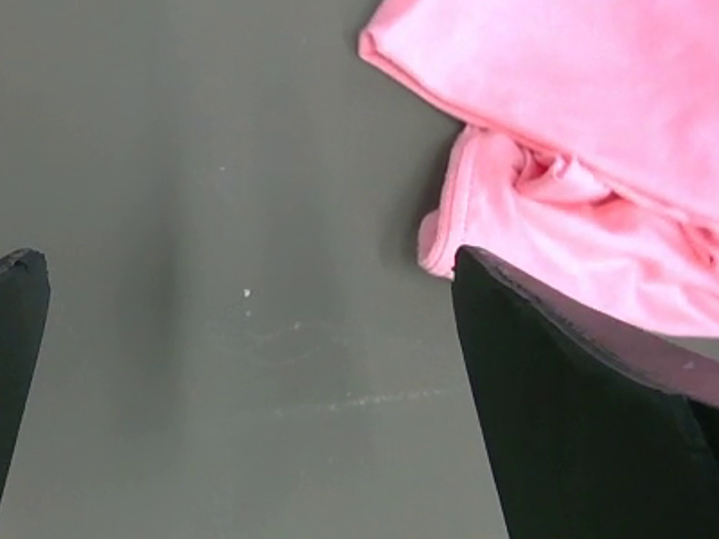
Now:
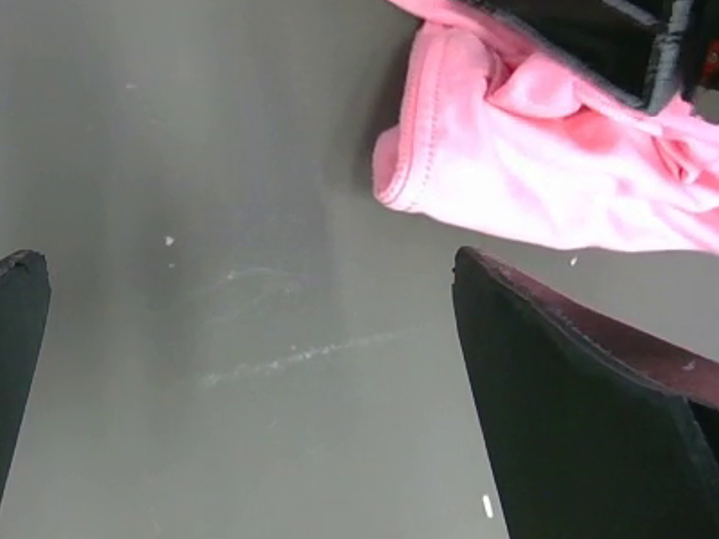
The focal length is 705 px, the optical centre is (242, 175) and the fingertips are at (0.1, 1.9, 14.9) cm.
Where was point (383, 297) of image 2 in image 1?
[428, 358]
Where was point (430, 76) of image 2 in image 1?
[467, 166]
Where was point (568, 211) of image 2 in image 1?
[600, 289]
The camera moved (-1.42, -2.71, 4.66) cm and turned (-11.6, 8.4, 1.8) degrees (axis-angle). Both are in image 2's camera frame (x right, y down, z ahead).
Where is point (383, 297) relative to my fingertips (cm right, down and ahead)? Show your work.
Match in image 1: (428, 358)
Lens distortion: small
Corrected for the turn = (428, 358) rotated by (11.6, -8.4, -1.8) degrees = (320, 204)
Parallax in y = 204 - 297 = -93 px
Pixels from centre = 204 - 175 = 29 px
Depth = (focal length * move down - pixels from centre * move ahead) / parallax = (705 * (-2.71) - 29 * 4.66) / (-93) = (-1910.55 - 135.14) / (-93) = -2045.69 / (-93) = 22.0 cm
Right of the camera = (x - centre x) * depth / focal length = (383 - 242) * 22.0 / 705 = 4.4 cm
Down from the camera = (y - centre y) * depth / focal length = (297 - 175) * 22.0 / 705 = 3.8 cm
From the fingertips = (right, down, depth) - fingertips = (4.4, 3.8, 22.0) - (0.1, 1.9, 14.9) = (4.3, 1.9, 7.1) cm
Between the fingers? no
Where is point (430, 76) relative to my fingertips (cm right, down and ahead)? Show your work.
Match in image 1: (467, 166)
Lens distortion: small
Corrected for the turn = (467, 166) rotated by (11.6, -8.4, -1.8) degrees = (358, 18)
Parallax in x = 358 - 430 = -72 px
Pixels from centre = 358 - 242 = 116 px
Depth = (focal length * move right - pixels from centre * move ahead) / parallax = (705 * (-1.42) - 116 * 4.66) / (-72) = (-1001.1 - 540.56) / (-72) = -1541.66 / (-72) = 21.4 cm
Right of the camera = (x - centre x) * depth / focal length = (430 - 242) * 21.4 / 705 = 5.7 cm
Down from the camera = (y - centre y) * depth / focal length = (76 - 175) * 21.4 / 705 = -3.0 cm
From the fingertips = (right, down, depth) - fingertips = (5.7, -3.0, 21.4) - (0.1, 1.9, 14.9) = (5.6, -4.9, 6.5) cm
Between the fingers? no
